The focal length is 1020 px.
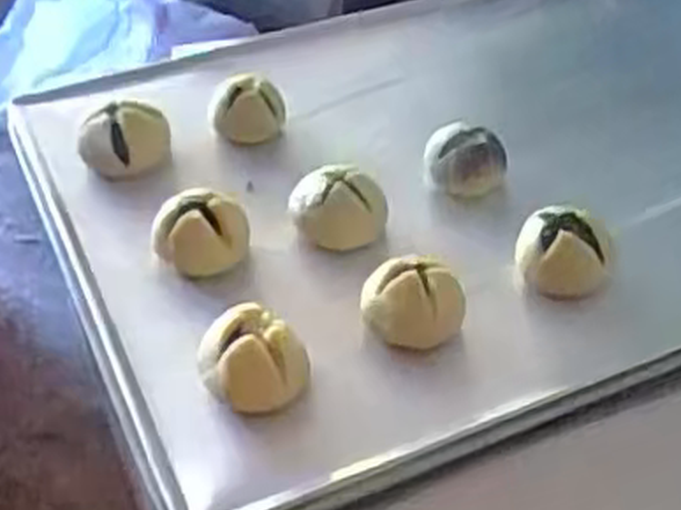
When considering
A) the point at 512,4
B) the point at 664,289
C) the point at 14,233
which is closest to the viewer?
the point at 664,289

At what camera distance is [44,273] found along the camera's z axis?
1719 mm

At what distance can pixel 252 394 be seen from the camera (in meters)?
0.418

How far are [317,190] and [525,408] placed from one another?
15.6 cm

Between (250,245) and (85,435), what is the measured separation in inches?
44.55

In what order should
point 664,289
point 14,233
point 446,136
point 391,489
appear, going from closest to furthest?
point 391,489 < point 664,289 < point 446,136 < point 14,233

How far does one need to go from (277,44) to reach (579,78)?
191 millimetres

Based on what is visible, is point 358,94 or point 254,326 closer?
point 254,326

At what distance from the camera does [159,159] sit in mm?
562

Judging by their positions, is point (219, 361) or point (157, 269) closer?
point (219, 361)

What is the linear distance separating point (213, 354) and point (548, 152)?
0.239m

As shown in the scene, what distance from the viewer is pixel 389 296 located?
0.440m

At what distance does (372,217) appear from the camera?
0.498 meters

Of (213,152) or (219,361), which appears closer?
(219,361)

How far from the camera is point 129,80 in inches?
24.52

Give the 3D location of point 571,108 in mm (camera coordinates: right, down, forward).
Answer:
(134, -85, 590)

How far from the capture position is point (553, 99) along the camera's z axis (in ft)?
1.911

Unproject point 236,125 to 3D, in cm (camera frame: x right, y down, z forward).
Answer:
(-5.8, -7.2, 57.4)

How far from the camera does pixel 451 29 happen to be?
65.0cm

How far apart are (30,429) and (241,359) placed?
1.243m

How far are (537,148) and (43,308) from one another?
4.137 ft

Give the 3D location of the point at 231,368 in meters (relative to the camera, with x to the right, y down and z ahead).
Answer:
(-0.044, 0.046, 0.415)

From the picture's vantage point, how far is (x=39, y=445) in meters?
1.553
